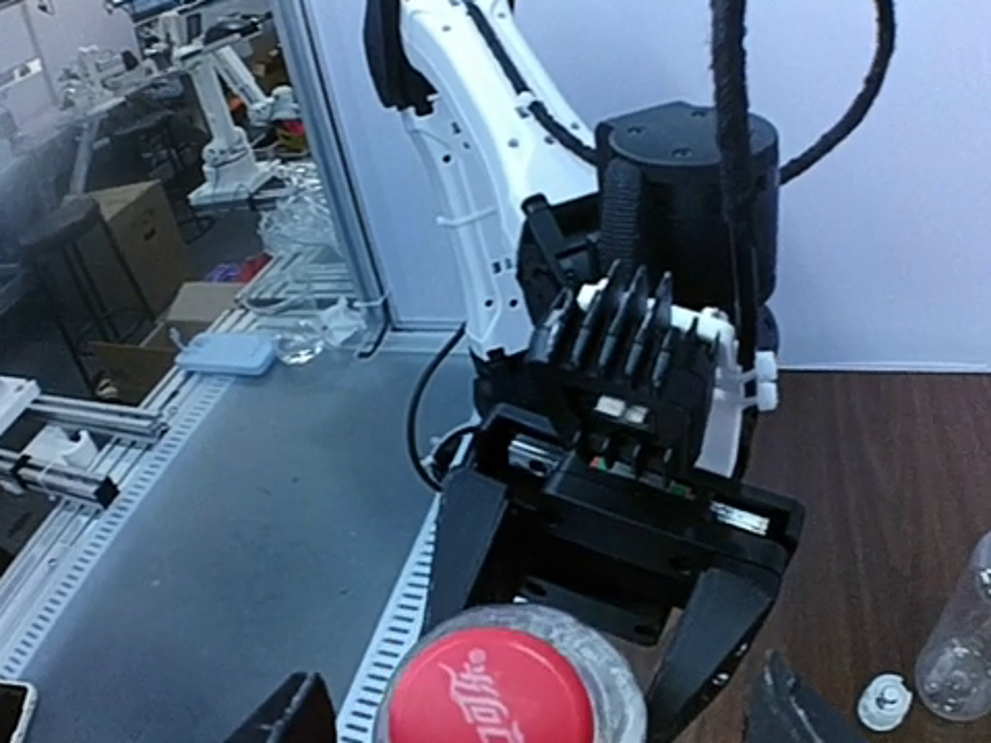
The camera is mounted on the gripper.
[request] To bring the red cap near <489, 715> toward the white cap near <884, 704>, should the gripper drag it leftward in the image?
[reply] No.
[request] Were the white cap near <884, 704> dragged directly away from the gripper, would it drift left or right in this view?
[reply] Right.
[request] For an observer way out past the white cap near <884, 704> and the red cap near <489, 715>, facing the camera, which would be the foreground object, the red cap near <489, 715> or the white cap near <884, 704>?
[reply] The white cap.
